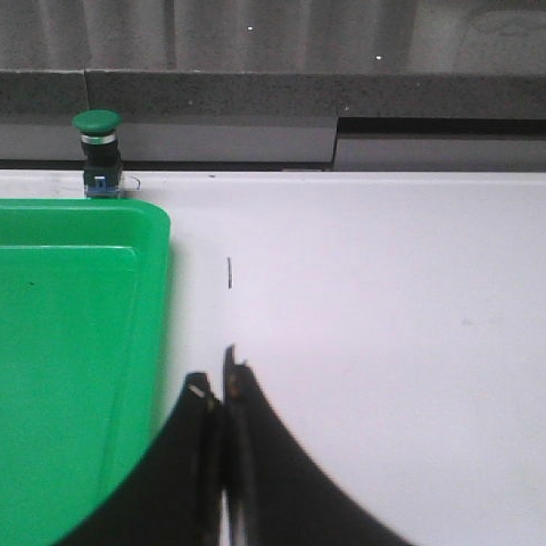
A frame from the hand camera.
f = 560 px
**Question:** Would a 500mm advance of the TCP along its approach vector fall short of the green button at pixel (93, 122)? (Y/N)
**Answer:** N

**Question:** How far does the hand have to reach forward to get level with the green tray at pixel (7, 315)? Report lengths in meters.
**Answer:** 0.223

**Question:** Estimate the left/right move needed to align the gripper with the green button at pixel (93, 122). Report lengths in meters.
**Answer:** left: 0.097

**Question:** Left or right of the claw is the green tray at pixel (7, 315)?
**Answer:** left

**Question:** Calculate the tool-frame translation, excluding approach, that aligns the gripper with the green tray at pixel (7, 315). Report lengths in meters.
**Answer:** left: 0.134, down: 0.088

